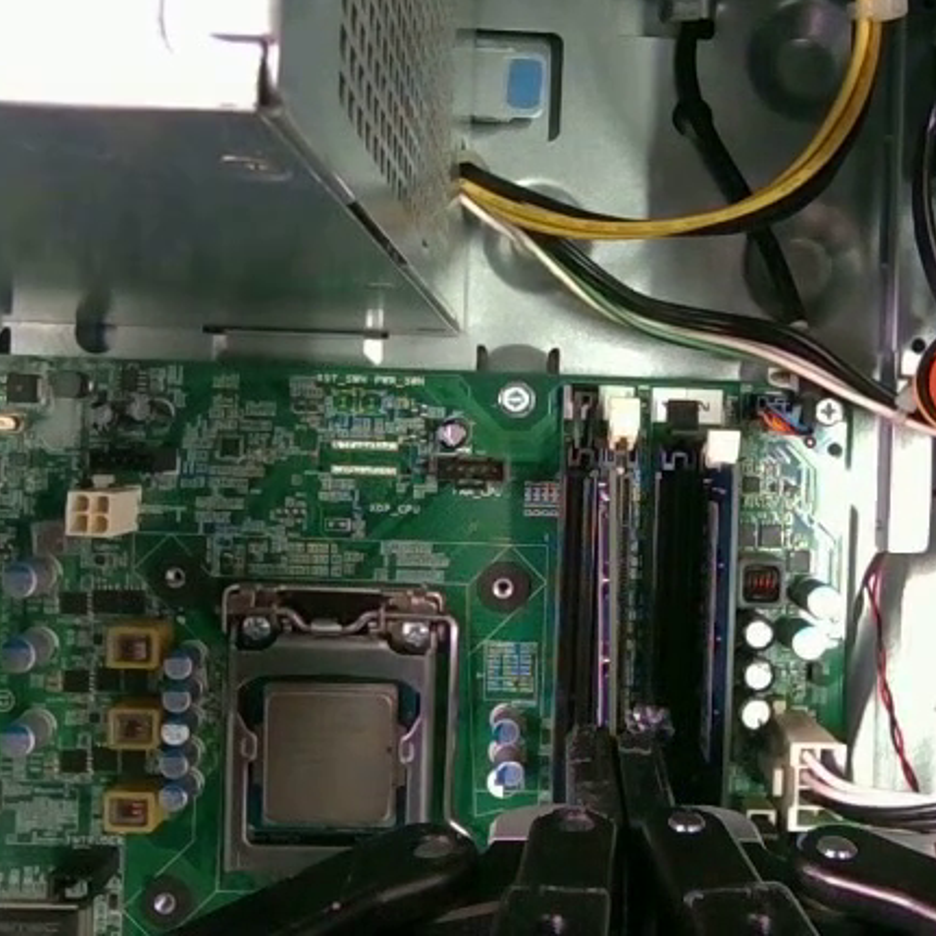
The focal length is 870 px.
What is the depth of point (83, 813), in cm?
19.6
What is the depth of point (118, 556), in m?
0.196
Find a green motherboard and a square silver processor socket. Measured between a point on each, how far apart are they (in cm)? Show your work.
Green motherboard: pixel (305, 458), depth ≈ 19.8 cm
Square silver processor socket: pixel (329, 752), depth ≈ 19.2 cm
Gap across the image ≈ 6.6 cm
Depth gap = 19.8 − 19.2 = 0.6 cm
Distance = √(gap across the image² + depth gap²) = √(6.6² + 0.6²) = 6.6 cm
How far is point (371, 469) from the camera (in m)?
0.198
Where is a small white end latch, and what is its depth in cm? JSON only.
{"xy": [619, 416], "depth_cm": 19.2}
